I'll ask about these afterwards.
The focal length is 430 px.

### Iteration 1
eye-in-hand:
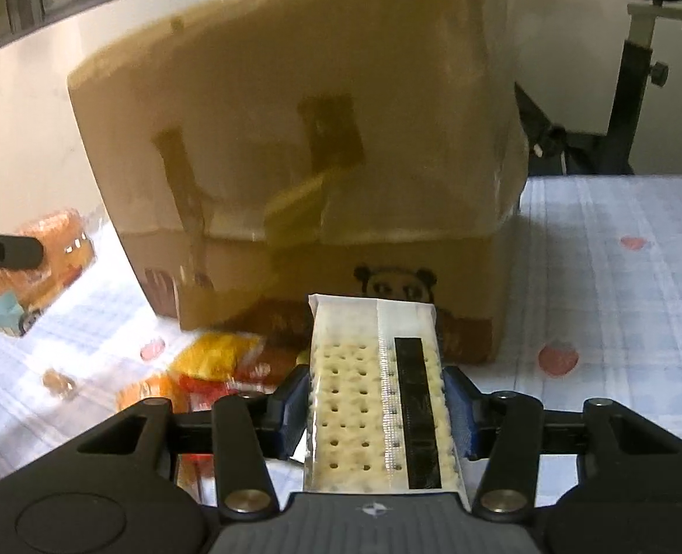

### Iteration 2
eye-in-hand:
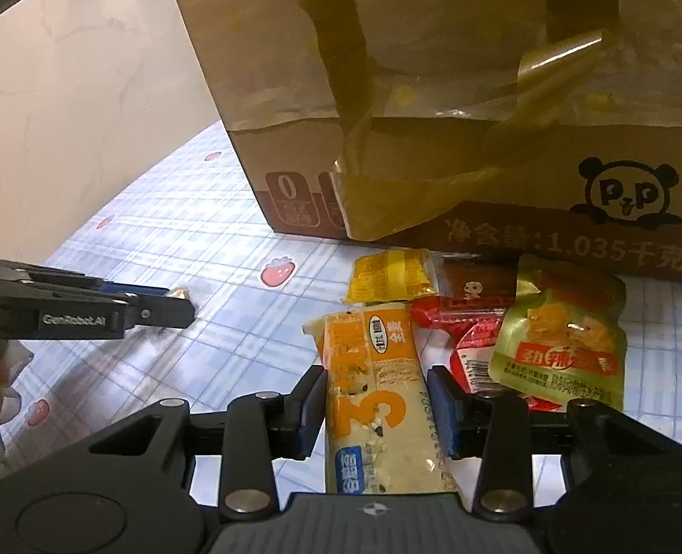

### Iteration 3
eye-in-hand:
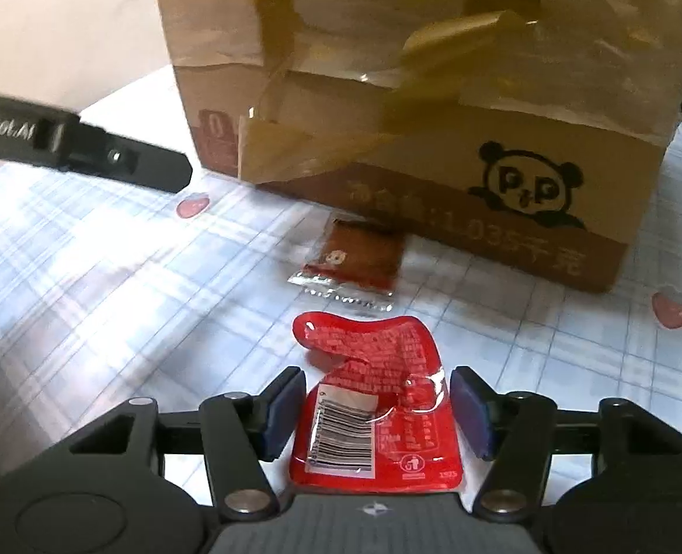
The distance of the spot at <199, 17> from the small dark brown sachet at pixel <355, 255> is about 16.6cm.
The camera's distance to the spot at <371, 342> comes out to 14.5cm.
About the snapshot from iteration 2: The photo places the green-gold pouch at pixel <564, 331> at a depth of 15.8cm.
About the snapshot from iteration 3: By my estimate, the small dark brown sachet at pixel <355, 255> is 22.5cm from the camera.
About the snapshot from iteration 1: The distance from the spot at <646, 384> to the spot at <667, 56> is 103.0cm.
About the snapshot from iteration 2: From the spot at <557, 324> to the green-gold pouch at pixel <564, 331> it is 0.4cm.
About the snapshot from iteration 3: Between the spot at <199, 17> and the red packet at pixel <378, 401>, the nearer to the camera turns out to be the red packet at pixel <378, 401>.
